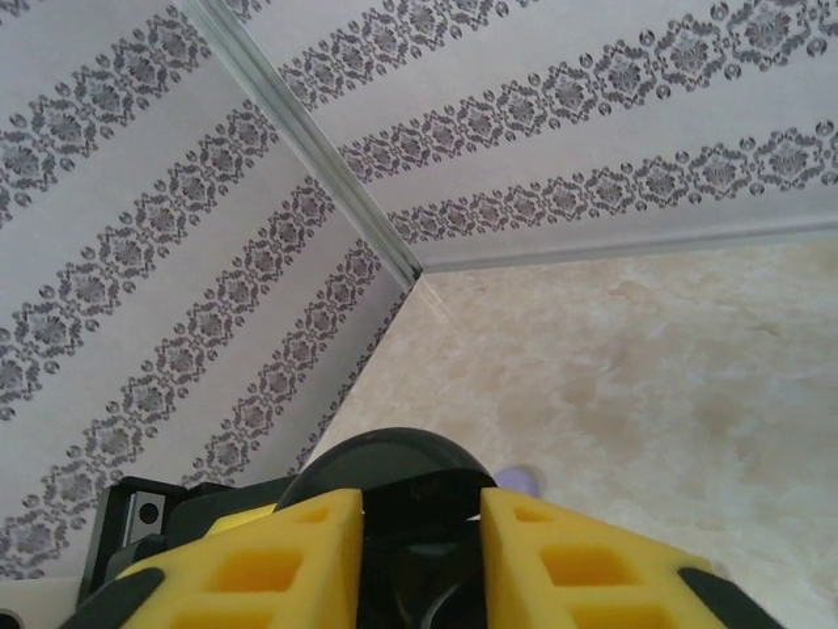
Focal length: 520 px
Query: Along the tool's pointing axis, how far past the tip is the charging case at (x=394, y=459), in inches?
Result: 0.3 inches more.
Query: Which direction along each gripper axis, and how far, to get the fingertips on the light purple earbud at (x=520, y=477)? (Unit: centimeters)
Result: It's 9.8 centimeters to the right, 28.0 centimeters down and 31.2 centimeters forward.
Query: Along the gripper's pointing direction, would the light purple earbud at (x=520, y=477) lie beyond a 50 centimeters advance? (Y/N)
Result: N.
